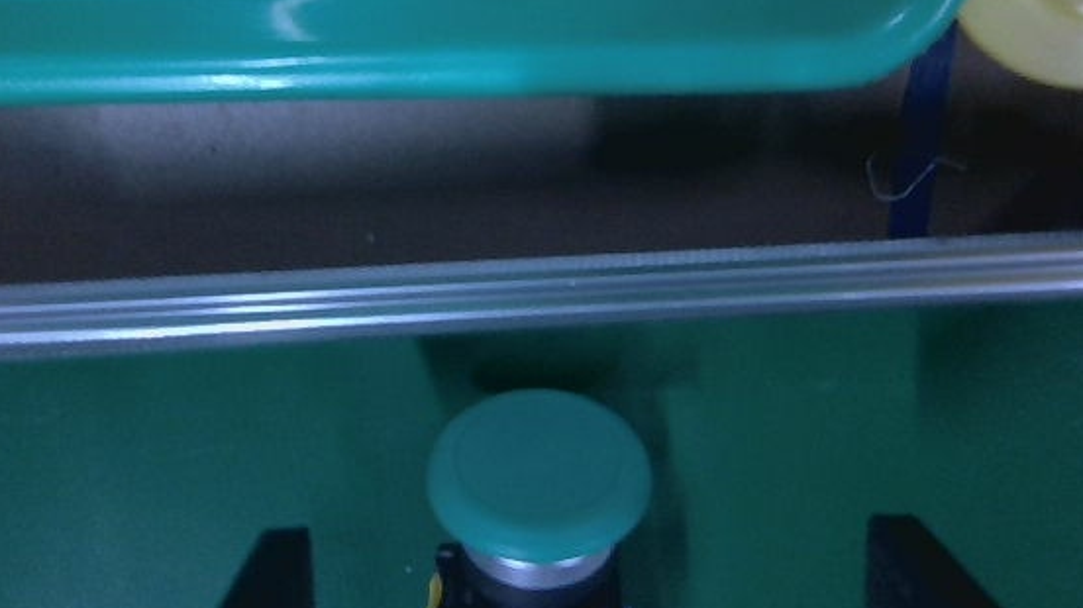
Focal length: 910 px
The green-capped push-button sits 6.6 in from the camera.
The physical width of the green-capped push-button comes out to 1.6 in.
